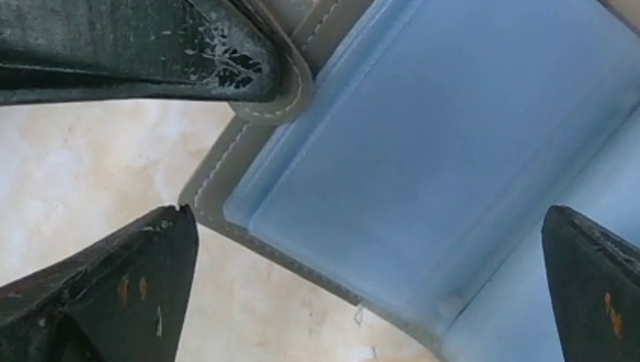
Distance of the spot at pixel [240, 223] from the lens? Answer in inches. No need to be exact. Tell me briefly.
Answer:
Looking through the camera, the spot at pixel [240, 223] is about 6 inches away.
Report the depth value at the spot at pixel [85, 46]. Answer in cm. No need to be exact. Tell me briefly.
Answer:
Looking through the camera, the spot at pixel [85, 46] is about 14 centimeters away.
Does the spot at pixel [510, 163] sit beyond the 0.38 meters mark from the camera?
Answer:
no
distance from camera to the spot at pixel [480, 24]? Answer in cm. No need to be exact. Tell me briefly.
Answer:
The spot at pixel [480, 24] is at a depth of 14 centimeters.
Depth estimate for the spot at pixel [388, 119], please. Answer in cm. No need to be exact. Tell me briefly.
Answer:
The distance between the lens and the spot at pixel [388, 119] is 15 centimeters.
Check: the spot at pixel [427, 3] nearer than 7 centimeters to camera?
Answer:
no
